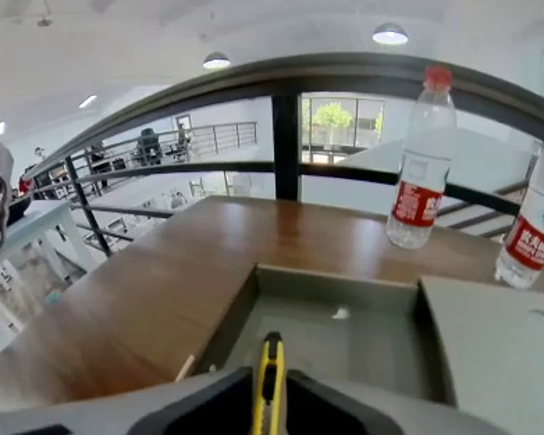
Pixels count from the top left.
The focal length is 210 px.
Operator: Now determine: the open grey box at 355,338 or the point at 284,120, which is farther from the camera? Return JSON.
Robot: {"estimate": "point at 284,120"}
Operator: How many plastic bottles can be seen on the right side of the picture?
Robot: There are two plastic bottles.
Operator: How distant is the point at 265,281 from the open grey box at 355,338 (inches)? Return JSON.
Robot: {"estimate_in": 3.9}
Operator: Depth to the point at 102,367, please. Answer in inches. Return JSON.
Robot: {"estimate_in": 5.0}
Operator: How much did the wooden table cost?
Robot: I can't tell from the photo what the table cost.
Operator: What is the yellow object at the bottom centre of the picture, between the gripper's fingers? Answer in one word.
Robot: Knife
